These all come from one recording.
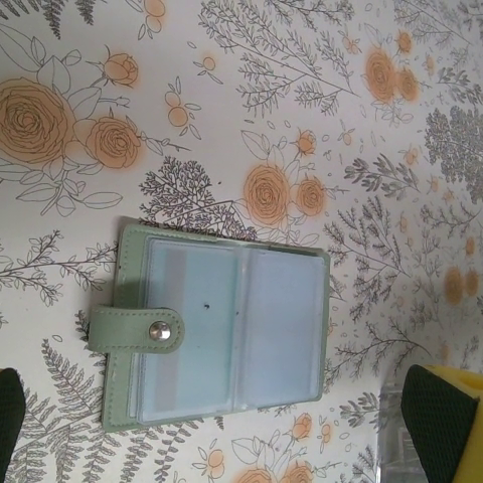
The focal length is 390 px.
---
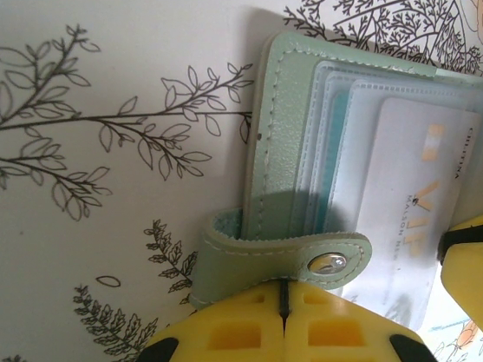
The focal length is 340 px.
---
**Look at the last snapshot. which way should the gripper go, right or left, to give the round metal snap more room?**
Left

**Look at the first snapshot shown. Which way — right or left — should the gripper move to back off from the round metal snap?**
Right

